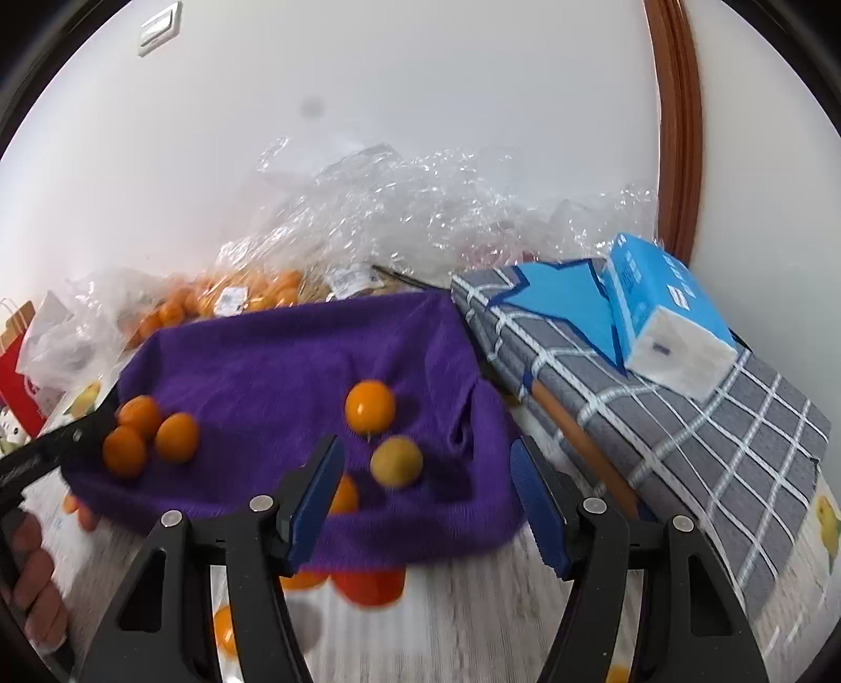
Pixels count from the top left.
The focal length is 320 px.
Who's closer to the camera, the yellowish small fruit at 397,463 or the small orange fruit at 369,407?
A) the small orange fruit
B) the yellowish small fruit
B
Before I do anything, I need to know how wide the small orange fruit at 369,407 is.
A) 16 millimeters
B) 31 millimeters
B
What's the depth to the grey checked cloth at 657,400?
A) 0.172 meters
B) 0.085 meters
A
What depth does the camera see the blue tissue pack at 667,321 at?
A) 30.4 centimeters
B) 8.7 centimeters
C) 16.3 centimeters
C
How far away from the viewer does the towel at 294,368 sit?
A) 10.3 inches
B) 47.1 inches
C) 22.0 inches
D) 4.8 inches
A
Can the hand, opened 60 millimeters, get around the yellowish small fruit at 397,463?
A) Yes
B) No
A
